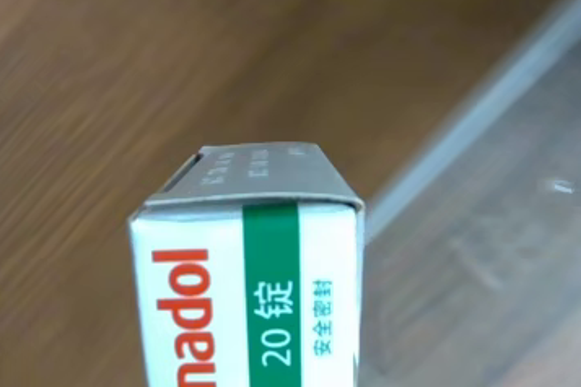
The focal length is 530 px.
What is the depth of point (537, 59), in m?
0.267
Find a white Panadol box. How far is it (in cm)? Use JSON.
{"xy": [248, 228], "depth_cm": 5.4}
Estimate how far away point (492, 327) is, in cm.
27.6
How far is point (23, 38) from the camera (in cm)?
28.5
